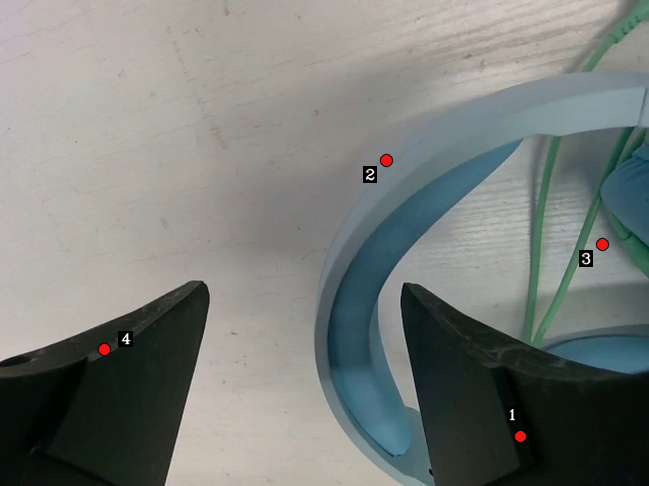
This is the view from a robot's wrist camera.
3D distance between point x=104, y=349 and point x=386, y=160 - 15 cm.
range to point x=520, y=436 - 7 cm.
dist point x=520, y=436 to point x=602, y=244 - 16 cm.
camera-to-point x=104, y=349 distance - 9 cm.
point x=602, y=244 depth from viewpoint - 19 cm.
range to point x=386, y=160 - 20 cm.
